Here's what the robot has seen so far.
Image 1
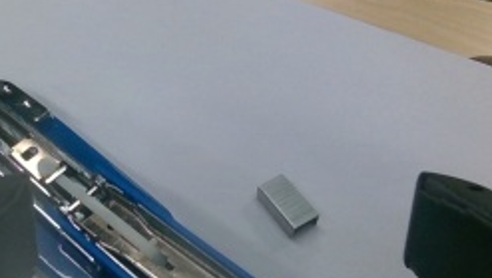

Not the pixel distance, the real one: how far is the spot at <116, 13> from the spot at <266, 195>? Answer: 16.9 cm.
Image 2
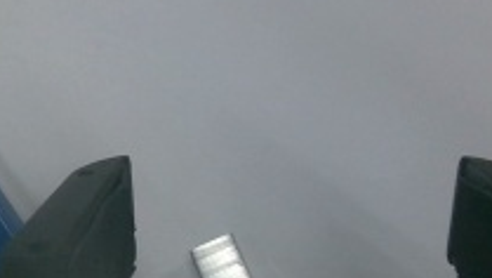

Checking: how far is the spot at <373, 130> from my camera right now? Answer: 16.0 cm.
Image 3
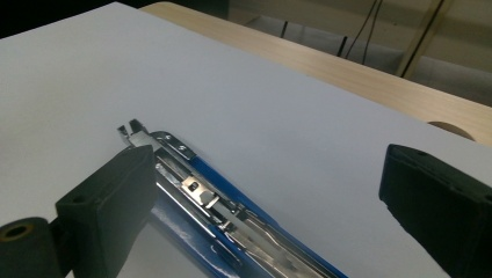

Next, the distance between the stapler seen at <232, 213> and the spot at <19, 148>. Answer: 20.7 cm.
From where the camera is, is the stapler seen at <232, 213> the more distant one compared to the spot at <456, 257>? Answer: Yes.
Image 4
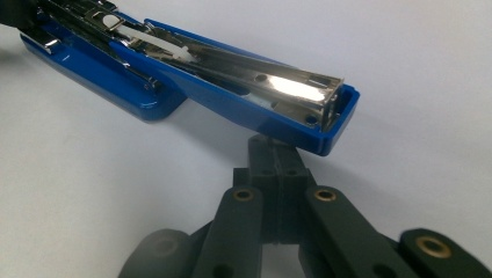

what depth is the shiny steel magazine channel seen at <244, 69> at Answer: 9.9 cm.
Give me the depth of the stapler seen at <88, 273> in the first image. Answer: 14.3 cm.
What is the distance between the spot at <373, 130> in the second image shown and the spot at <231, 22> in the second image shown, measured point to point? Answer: 6.2 cm.
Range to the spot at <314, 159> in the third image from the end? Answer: 15.7 cm.
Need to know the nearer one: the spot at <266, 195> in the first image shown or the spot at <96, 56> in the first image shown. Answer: The spot at <266, 195> in the first image shown.
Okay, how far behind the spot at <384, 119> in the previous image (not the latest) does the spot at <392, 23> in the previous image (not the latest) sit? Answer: 89.6 cm.
